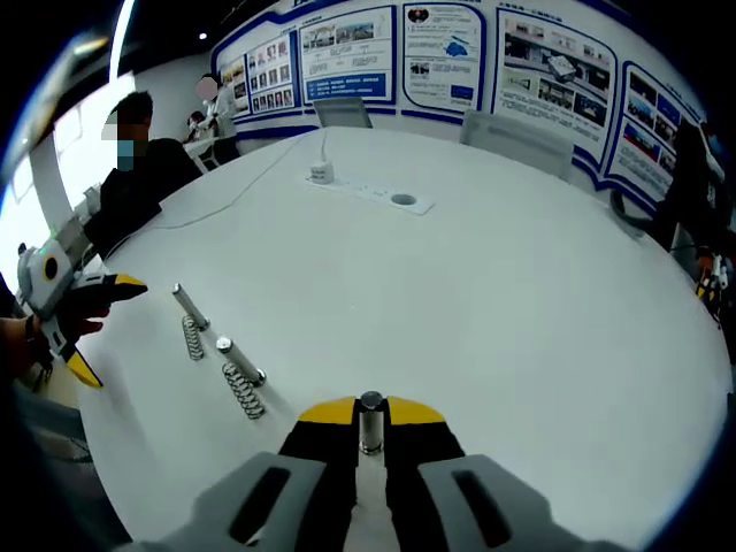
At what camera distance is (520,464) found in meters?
0.116

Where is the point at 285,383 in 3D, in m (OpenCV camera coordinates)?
(-0.068, 0.079, 0.171)

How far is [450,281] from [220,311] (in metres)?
0.248

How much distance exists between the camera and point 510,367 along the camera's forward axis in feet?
0.575

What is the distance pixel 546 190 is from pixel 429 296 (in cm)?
54.2

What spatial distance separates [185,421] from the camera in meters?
0.135

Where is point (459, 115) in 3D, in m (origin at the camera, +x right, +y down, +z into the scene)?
(0.697, -1.347, 1.509)

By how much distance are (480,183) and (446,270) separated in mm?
316

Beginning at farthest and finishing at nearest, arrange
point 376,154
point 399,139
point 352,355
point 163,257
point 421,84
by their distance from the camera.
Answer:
point 421,84, point 399,139, point 376,154, point 163,257, point 352,355

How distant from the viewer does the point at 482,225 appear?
12.91 inches

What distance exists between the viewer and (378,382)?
0.569 feet

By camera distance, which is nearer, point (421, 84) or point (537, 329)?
point (537, 329)

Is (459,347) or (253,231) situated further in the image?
(253,231)

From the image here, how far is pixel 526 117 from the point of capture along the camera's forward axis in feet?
3.954

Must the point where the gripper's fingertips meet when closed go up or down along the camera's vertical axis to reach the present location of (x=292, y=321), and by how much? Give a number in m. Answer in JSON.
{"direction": "up", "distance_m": 0.027}

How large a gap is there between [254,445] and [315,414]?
102 mm

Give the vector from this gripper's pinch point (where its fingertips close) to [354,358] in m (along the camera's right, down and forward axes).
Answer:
(-0.018, -0.002, 0.063)

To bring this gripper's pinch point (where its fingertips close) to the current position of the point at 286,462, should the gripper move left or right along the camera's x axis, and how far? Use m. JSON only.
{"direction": "left", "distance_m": 0.028}

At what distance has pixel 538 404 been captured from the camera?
0.148m

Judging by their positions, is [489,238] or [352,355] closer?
[352,355]

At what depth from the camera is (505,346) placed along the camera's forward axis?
0.622ft

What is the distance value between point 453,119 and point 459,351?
2039mm

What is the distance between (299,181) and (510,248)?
1.338 feet

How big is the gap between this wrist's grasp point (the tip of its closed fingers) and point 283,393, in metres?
0.085

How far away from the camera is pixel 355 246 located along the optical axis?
29.0 cm

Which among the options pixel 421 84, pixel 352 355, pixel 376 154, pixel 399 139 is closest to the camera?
pixel 352 355

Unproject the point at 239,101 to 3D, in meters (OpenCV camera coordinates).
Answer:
(-2.085, -2.867, 2.576)
